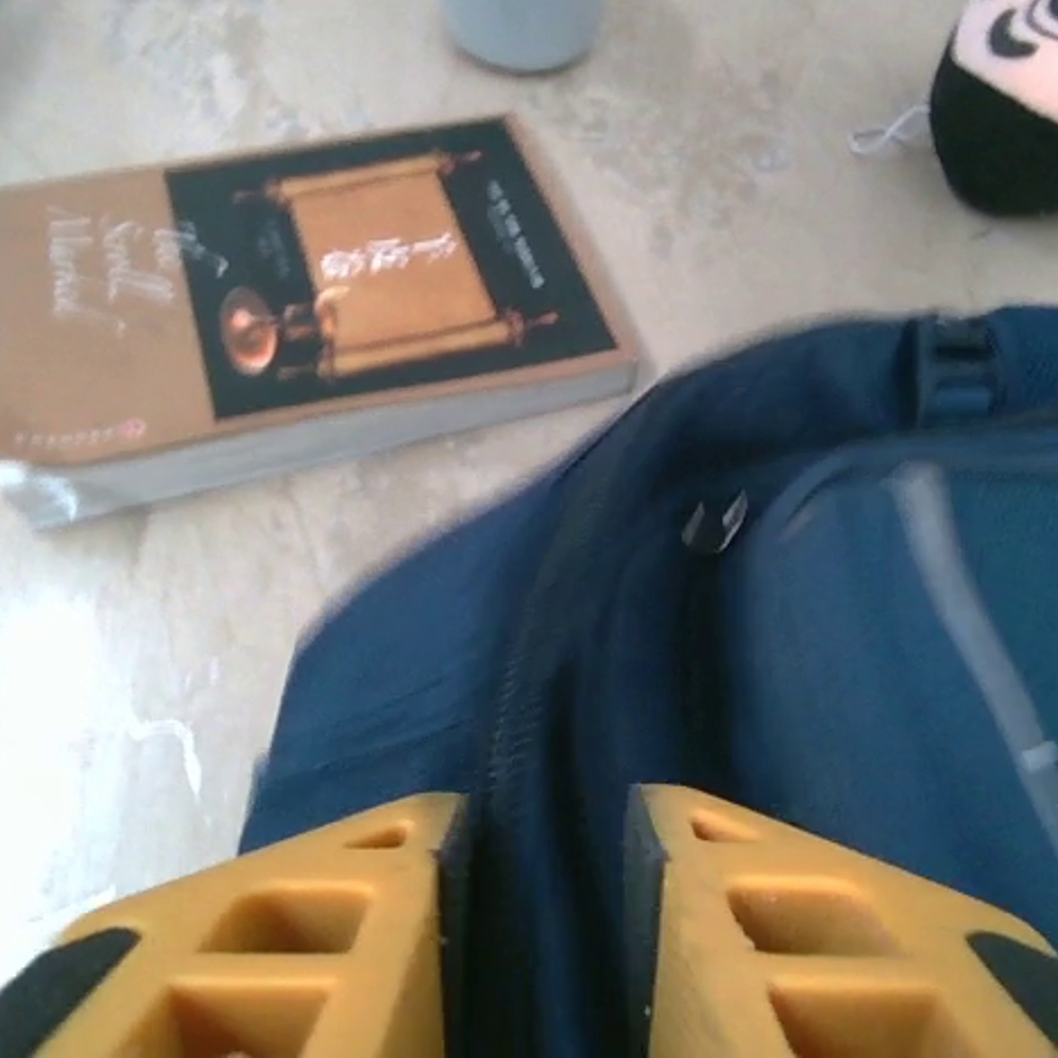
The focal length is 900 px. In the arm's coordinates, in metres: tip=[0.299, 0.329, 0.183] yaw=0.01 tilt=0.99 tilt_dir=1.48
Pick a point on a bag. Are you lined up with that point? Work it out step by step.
Bag: pixel (914, 651)
Where the gripper would land, going straight down: (453, 942)
Offset right in the image ≈ 0.079 m
Offset up in the image ≈ 0.045 m
Image right, in the arm's axes = (cos(yaw), sin(yaw)) = (cos(0.01), sin(0.01)) = (1.000, 0.010)
Image up, in the arm's axes = (-sin(yaw), cos(yaw)) = (-0.010, 1.000)
Move = offset right * image right + offset up * image up = 0.079 * (1.000, 0.010) + 0.045 * (-0.010, 1.000) = (0.079, 0.046) m
Goal = tip + move = (0.299, 0.329) + (0.079, 0.046) = (0.378, 0.375) m
Distance to move = sqrt(0.079^2 + 0.046^2) = 0.091 m
Lined up (within 0.02 m)? 0.091 >= 0.02, so no
